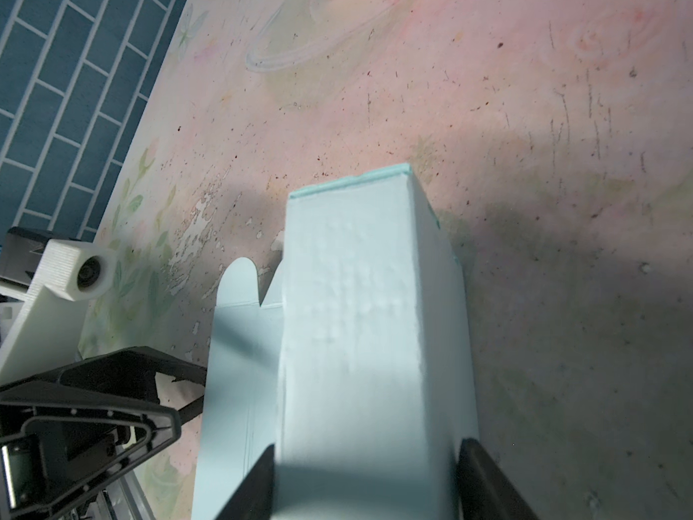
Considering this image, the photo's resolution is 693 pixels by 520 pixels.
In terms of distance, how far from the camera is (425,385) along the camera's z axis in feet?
0.236

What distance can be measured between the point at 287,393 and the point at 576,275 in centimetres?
13.6

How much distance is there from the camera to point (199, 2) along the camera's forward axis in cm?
57.3

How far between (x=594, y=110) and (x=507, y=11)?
9.0cm

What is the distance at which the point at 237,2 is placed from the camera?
47.6 cm

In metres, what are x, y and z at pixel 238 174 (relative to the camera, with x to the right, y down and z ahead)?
(-0.111, -0.081, 0.357)

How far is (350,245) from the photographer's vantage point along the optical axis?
87mm

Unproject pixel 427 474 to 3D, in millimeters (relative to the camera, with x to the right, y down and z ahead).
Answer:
(17, 41, 67)

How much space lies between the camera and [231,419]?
0.737ft

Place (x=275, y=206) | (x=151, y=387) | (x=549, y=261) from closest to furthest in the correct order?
(x=549, y=261) < (x=151, y=387) < (x=275, y=206)

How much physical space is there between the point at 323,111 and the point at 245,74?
0.171 metres

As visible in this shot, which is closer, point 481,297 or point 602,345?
point 602,345

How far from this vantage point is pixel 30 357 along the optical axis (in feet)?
0.680

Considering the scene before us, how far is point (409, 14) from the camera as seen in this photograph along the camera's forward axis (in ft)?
0.842

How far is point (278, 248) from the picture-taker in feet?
0.933

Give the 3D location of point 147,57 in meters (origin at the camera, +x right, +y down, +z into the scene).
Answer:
(-0.367, -0.351, 0.656)

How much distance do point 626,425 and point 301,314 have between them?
0.134 meters

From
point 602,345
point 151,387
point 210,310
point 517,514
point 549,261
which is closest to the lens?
point 517,514

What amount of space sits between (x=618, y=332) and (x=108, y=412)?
0.799 ft

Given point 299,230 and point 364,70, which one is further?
point 364,70

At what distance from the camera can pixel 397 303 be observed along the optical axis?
79mm

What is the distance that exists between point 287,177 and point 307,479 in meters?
0.256

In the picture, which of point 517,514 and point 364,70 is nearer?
point 517,514
